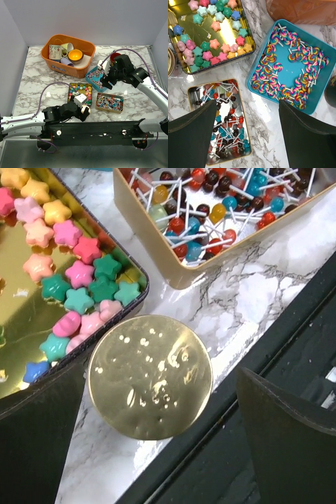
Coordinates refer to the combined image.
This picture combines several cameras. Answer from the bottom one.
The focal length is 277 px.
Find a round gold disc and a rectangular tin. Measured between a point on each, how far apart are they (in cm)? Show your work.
Round gold disc: pixel (150, 377), depth ≈ 17.8 cm
Rectangular tin: pixel (147, 238), depth ≈ 24.1 cm
Difference across the image ≈ 11.3 cm
Depth difference = 24.1 - 17.8 = 6.3 cm
Distance = sqrt(difference across the image^2 + depth difference^2) = sqrt(11.3^2 + 6.3^2) = 12.9 cm
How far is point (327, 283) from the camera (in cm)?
29.7
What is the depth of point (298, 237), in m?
0.29
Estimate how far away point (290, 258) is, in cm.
28.7
